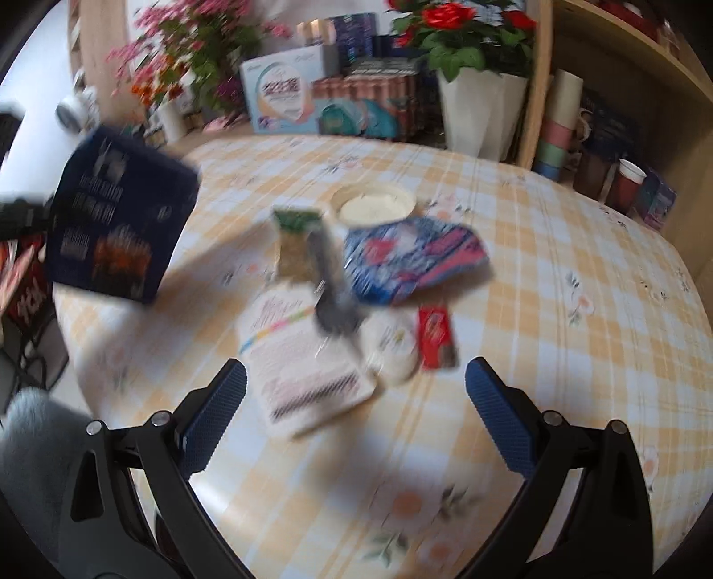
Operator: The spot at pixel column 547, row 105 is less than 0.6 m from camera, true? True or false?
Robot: True
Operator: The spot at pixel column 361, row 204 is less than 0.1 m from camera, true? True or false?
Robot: False
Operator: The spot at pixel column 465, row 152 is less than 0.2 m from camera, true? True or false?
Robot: False
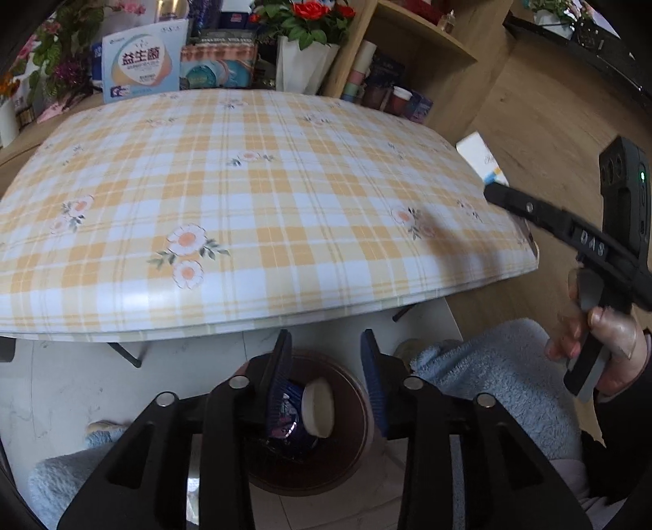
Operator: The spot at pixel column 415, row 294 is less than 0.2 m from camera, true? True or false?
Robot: False
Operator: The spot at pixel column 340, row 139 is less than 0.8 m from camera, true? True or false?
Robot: True
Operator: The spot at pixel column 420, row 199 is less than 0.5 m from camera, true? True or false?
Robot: True
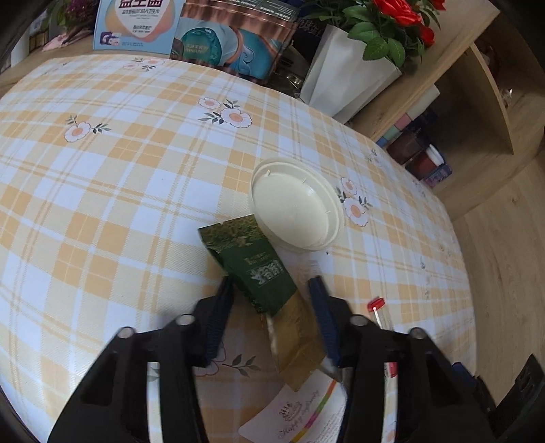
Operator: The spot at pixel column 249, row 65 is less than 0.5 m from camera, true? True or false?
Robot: True
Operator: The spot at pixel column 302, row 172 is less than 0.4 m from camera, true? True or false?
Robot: True
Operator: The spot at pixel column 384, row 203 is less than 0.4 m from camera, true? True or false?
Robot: True
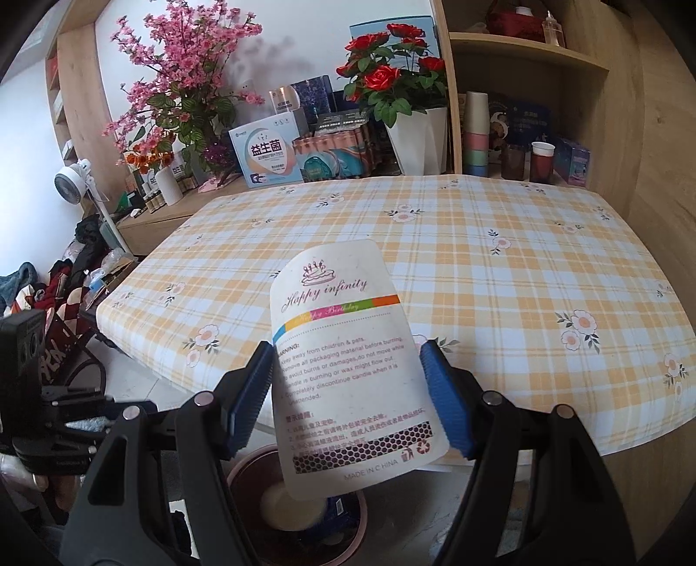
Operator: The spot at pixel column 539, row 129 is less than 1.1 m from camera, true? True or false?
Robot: True
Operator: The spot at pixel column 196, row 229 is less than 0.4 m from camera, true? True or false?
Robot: False
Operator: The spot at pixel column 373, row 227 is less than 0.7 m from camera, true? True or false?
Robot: True
